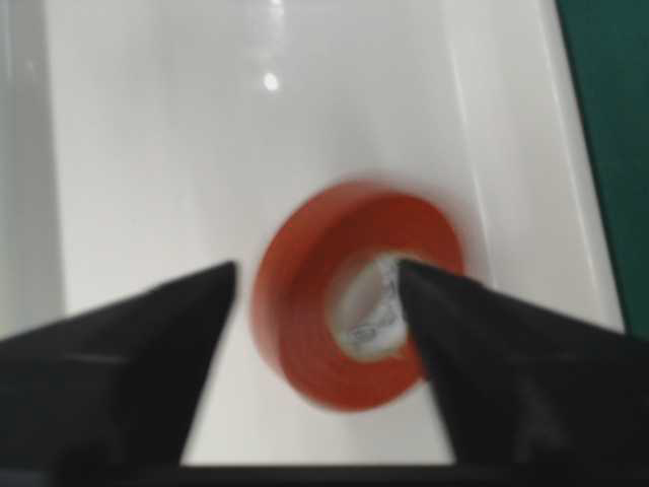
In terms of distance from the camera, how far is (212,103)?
0.803 ft

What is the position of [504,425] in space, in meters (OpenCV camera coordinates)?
(0.026, 0.024, 0.092)

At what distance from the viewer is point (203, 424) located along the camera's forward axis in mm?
221

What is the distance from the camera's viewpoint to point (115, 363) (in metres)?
0.09

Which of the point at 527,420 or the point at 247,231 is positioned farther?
the point at 247,231

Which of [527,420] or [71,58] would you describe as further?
[71,58]

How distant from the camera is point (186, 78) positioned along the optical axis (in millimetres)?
245

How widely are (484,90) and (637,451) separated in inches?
8.25

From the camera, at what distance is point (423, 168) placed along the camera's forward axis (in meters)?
0.26

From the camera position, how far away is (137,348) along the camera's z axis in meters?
0.09

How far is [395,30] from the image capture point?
26.8 cm

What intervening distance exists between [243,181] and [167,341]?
14.4 cm

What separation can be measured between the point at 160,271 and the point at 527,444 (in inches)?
6.67

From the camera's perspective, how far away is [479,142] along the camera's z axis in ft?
0.87

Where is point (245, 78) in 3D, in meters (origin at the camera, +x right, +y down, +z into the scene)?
(-0.029, -0.066, 0.250)

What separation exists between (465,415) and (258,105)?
0.533ft

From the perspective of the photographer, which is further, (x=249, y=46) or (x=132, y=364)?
(x=249, y=46)
